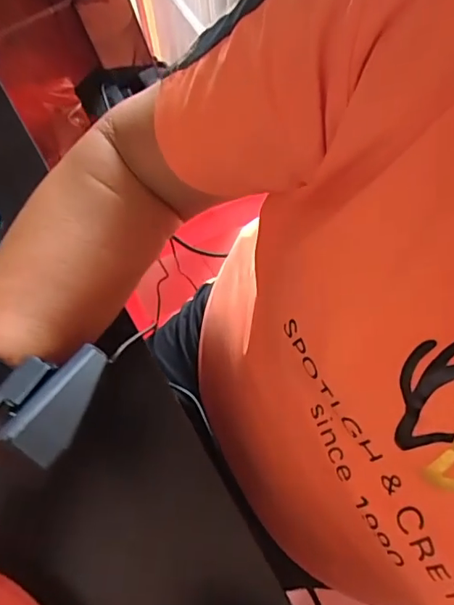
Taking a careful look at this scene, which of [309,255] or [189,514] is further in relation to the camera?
[189,514]

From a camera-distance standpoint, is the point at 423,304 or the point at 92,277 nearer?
the point at 423,304

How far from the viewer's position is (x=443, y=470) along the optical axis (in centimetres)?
21.6

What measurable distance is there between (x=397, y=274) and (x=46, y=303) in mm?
177

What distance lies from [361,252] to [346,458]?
0.110 meters

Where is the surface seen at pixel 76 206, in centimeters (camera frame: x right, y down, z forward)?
(-8.5, -5.4, 28.5)

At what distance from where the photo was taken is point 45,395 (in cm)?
24.8

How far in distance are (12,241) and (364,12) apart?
0.206 m

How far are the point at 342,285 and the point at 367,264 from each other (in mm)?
17

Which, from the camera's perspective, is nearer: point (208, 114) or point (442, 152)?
point (442, 152)

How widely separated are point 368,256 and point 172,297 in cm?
66.9

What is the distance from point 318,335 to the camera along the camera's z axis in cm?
24.8

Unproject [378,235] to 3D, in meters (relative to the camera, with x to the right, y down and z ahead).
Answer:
(0.062, -0.028, 0.206)

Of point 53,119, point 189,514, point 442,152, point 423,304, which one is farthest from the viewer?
point 53,119

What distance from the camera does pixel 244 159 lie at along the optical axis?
0.249 metres

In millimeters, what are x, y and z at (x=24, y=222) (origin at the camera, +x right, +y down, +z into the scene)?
(-113, -45, 281)

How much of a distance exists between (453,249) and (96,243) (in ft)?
0.604

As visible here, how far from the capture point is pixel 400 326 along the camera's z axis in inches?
8.38

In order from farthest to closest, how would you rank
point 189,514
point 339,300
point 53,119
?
point 53,119
point 189,514
point 339,300

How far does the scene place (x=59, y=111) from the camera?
713 millimetres

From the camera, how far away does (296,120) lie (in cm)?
21.9

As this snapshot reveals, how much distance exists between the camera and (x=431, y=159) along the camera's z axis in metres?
0.179

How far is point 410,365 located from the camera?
8.37 inches
